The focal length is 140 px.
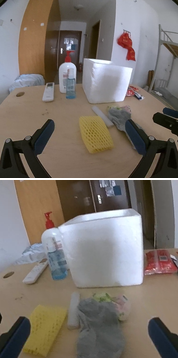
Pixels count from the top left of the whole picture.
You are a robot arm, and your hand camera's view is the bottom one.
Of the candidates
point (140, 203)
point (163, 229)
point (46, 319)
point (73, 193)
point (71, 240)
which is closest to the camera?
point (46, 319)

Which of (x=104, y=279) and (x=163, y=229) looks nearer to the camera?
(x=104, y=279)

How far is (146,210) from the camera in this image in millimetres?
2543

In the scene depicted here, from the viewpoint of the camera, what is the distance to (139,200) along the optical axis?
2991 millimetres

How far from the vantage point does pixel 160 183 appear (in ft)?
4.57

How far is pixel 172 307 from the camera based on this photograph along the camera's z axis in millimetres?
233

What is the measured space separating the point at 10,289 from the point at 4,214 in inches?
53.88

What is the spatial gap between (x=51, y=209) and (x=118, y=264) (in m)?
1.55

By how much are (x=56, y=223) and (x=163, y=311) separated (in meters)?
1.66

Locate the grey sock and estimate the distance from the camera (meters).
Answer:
(99,341), 0.197 meters

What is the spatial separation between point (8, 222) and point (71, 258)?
1.53 m

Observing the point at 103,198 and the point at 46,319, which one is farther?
the point at 103,198

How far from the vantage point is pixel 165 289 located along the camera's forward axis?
0.940 ft

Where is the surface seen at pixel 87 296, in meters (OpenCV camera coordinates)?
(-0.003, 0.064, 0.322)

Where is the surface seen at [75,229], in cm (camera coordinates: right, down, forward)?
(-2.7, -8.2, 28.2)

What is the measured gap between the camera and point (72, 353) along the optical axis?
0.20m

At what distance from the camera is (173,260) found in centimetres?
35.2

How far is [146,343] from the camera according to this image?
0.601 ft

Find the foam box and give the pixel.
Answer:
(107, 252)
